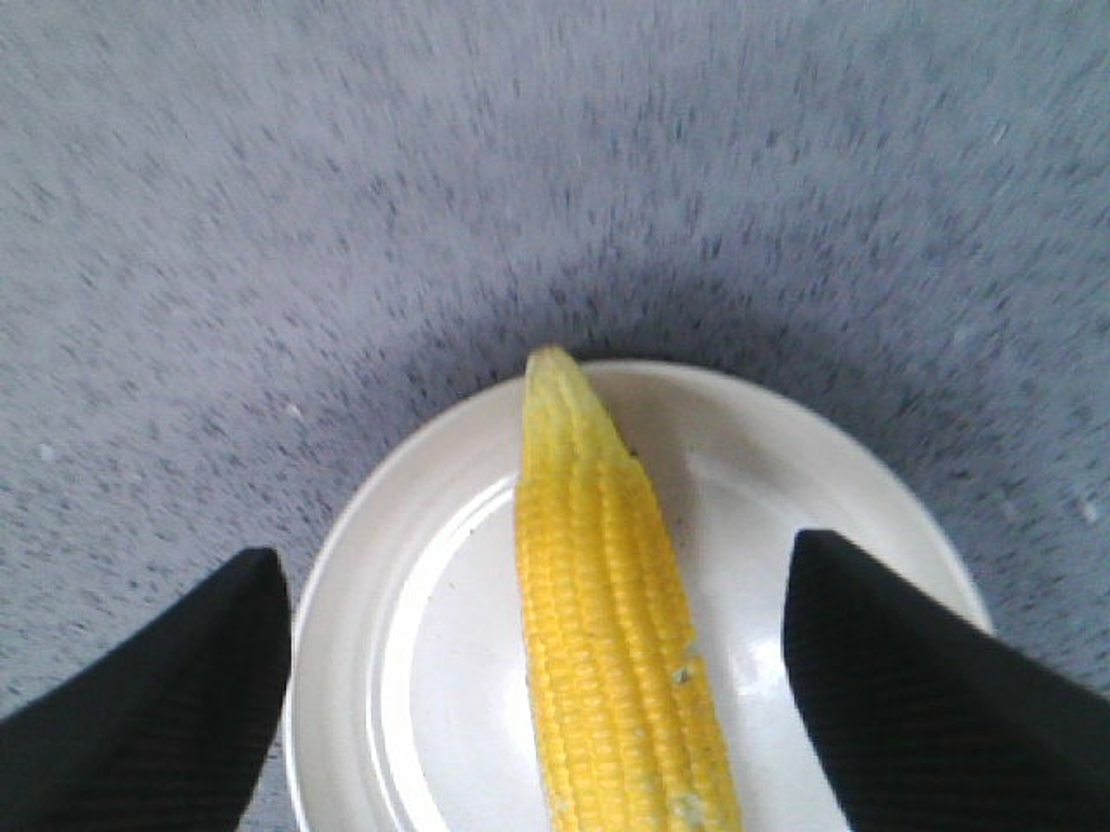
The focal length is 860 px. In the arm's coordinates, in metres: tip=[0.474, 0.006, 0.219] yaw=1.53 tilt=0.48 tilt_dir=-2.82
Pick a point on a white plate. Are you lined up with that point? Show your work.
White plate: at (406, 709)
Spot straight below the gripper: (591, 529)
Offset right in the image: about -0.059 m
Offset up in the image: about -0.059 m
Image right, in the arm's axes = (cos(yaw), sin(yaw)) = (cos(1.53), sin(1.53)) = (0.041, 0.999)
Image up, in the arm's axes = (-sin(yaw), cos(yaw)) = (-0.999, 0.041)
Move = offset right * image right + offset up * image up = -0.059 * (0.041, 0.999) + (-0.059) * (-0.999, 0.041) = (0.057, -0.061) m
Goal = tip + move = (0.474, 0.006) + (0.057, -0.061) = (0.531, -0.055) m
Distance to move = sqrt(0.057^2 + (-0.061)^2) = 0.083 m
Lined up (within 0.02 m)? 0.083 >= 0.02, so no
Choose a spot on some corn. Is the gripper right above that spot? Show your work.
Corn: at (633, 758)
Spot straight below the gripper: (591, 529)
Offset right in the image: about 0.011 m
Offset up in the image: about -0.054 m
Image right, in the arm's axes = (cos(yaw), sin(yaw)) = (cos(1.53), sin(1.53)) = (0.041, 0.999)
Image up, in the arm's axes = (-sin(yaw), cos(yaw)) = (-0.999, 0.041)
Move = offset right * image right + offset up * image up = 0.011 * (0.041, 0.999) + (-0.054) * (-0.999, 0.041) = (0.054, 0.009) m
Goal = tip + move = (0.474, 0.006) + (0.054, 0.009) = (0.528, 0.015) m
Distance to move = sqrt(0.054^2 + 0.009^2) = 0.055 m
Lined up (within 0.02 m)? 0.055 >= 0.02, so no
